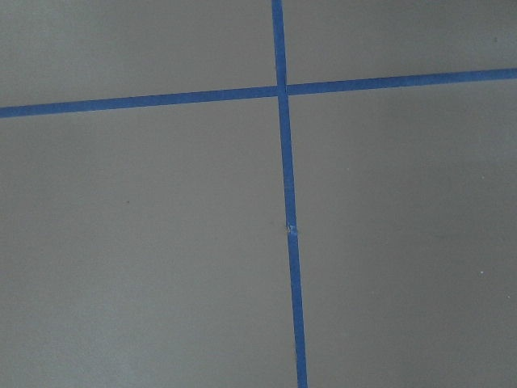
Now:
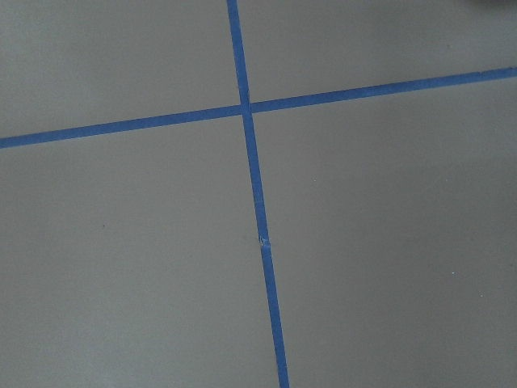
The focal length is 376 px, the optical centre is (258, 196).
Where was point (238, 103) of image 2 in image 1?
[275, 84]
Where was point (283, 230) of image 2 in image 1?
[312, 218]
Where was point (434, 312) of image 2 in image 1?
[458, 310]
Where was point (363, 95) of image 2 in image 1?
[404, 84]
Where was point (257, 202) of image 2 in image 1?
[287, 187]
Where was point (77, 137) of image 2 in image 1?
[107, 108]
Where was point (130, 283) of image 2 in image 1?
[152, 261]
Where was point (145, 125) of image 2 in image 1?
[178, 101]
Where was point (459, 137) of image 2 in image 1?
[499, 133]
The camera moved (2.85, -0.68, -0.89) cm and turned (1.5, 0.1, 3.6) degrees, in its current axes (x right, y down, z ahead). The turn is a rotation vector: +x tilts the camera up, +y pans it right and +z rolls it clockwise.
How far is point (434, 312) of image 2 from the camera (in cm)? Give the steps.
Match in image 1: (458, 310)
Lens distortion: small
With the camera's turn undone = (458, 310) rotated by (-1.5, -0.1, -3.6) degrees = (466, 308)
Parallax in x = 466 − 434 = 32 px
Pixels from centre = 466 − 258 = 208 px
Depth = (focal length × move right − pixels from centre × move ahead) ÷ parallax = (376 × 2.85 − 208 × (-0.89)) ÷ 32 = (1071.6 − (-185.12)) ÷ 32 = 1256.72 ÷ 32 = 39.3 cm
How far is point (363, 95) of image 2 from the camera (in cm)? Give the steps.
Match in image 1: (404, 84)
Lens distortion: small
With the camera's turn undone = (404, 84) rotated by (-1.5, -0.1, -3.6) degrees = (395, 86)
Parallax in x = 395 − 363 = 32 px
Pixels from centre = 395 − 258 = 137 px
Depth = (focal length × move right − pixels from centre × move ahead) ÷ parallax = (376 × 2.85 − 137 × (-0.89)) ÷ 32 = (1071.6 − (-121.93)) ÷ 32 = 1193.53 ÷ 32 = 37.3 cm
